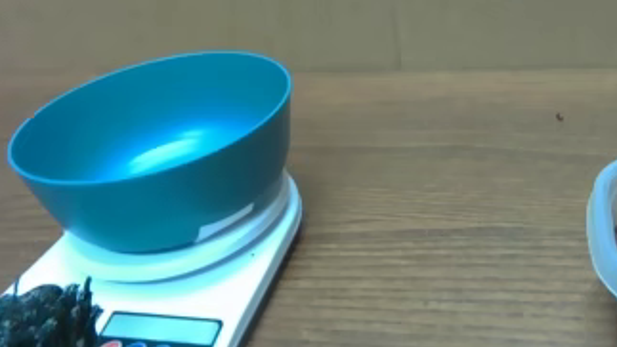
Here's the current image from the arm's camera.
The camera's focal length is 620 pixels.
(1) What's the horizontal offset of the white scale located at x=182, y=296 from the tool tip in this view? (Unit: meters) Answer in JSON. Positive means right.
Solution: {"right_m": -0.119}
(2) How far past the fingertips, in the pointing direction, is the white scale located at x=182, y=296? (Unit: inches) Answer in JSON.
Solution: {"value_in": 7.5}
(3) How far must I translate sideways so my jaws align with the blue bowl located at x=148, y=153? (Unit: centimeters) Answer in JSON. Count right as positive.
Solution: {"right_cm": -17.9}
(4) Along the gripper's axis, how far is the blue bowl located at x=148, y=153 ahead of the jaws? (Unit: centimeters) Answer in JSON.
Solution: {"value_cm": 31.0}
